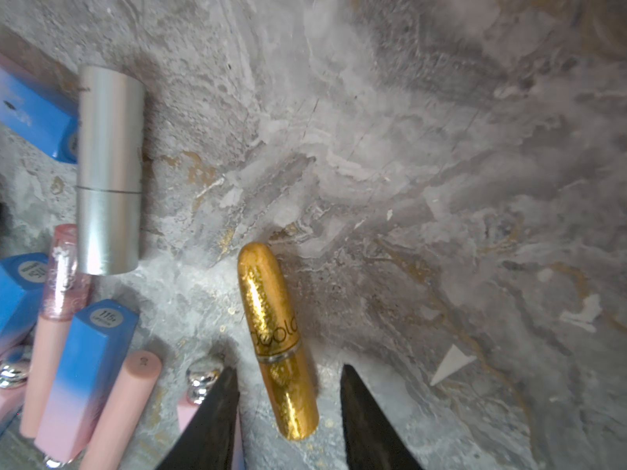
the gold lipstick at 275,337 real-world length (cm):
7.3
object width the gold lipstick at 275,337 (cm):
1.8
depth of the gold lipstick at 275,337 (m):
0.096
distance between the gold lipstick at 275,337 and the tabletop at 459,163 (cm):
9.0
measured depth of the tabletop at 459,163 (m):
0.096
